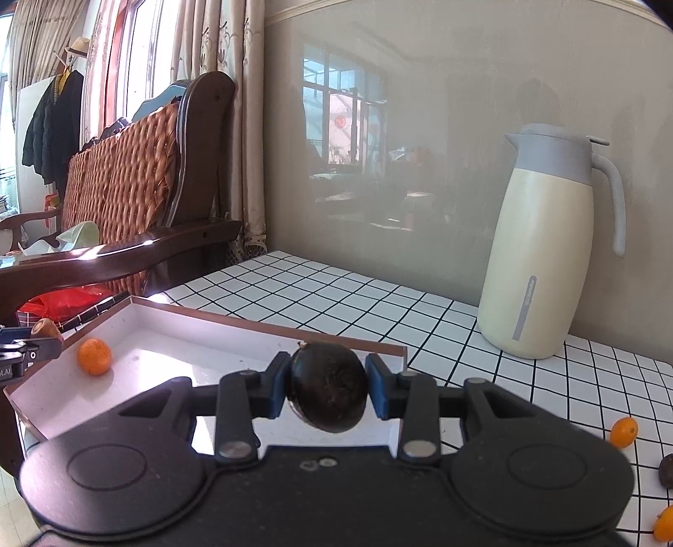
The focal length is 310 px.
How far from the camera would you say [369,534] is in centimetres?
3.7

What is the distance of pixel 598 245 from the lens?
1.095ft

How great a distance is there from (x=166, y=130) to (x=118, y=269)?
0.335 meters

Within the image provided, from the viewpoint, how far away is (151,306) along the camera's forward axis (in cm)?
33.7

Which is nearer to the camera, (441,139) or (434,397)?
(434,397)

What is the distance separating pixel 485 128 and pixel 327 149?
298 millimetres

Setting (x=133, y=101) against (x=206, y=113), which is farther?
(x=133, y=101)

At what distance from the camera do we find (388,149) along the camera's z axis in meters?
0.496

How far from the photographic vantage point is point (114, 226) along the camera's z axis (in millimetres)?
713

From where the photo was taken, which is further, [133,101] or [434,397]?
[133,101]

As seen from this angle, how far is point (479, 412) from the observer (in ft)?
0.229

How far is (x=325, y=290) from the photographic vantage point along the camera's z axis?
49.5 centimetres

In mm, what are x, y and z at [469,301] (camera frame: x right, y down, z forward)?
(231, 25, 488)

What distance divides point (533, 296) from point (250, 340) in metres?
0.312

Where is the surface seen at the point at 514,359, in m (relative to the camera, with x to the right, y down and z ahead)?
(0.223, 0.088, 0.327)

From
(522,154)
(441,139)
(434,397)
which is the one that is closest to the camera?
(434,397)

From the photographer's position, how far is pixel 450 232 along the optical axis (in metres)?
0.477

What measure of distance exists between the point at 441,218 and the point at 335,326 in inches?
9.87

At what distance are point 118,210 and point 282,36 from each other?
61.3 cm

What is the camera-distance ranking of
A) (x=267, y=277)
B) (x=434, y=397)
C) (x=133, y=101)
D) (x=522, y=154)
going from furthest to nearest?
(x=133, y=101)
(x=267, y=277)
(x=522, y=154)
(x=434, y=397)

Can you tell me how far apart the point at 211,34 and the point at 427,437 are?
33.63 inches

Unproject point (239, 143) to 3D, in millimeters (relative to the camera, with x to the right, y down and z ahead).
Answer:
(-201, -315, 617)

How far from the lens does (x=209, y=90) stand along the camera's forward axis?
1.726 ft
